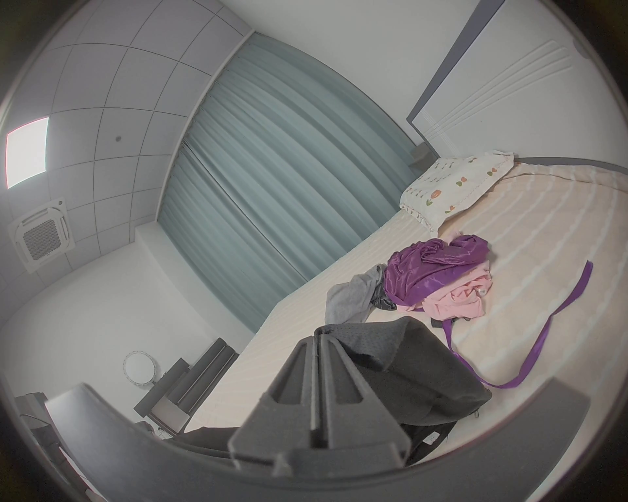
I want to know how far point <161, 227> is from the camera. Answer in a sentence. From the viewpoint of this photo, point <161, 227> is 243.8 cm away.
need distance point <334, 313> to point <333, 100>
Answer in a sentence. The estimated distance from point <333, 100> to point <334, 313> is 166.9 cm.
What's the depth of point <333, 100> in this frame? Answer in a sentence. From the lens, point <333, 100> is about 117.8 cm away.
